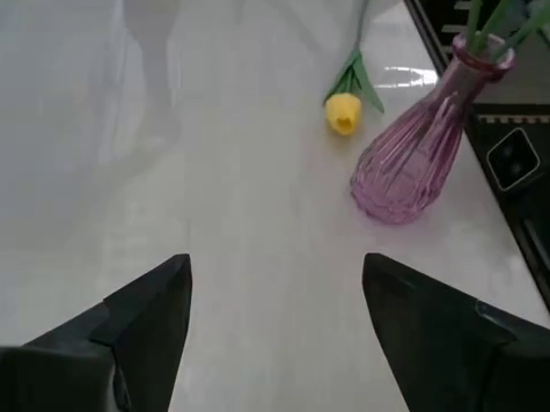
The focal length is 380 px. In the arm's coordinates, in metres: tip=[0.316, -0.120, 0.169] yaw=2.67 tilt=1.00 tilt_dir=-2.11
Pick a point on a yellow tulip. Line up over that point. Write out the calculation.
Yellow tulip: at (343, 113)
Spot straight below the gripper: (231, 393)
Error right in the image ≈ 0.092 m
Error up in the image ≈ 0.223 m
Image right, in the arm's axes = (cos(yaw), sin(yaw)) = (cos(2.67), sin(2.67)) = (-0.891, 0.454)
Image up, in the arm's axes = (-sin(yaw), cos(yaw)) = (-0.454, -0.891)
Move = error right × image right + error up × image up = 0.092 × (-0.891, 0.454) + 0.223 × (-0.454, -0.891) = (-0.183, -0.157) m
Target = tip + move = (0.316, -0.120) + (-0.183, -0.157) = (0.133, -0.277) m
Length of the move = √((-0.183)² + (-0.157)²) = 0.241 m
Lined up already (within 0.02 m)? 0.241 ≥ 0.02, so no
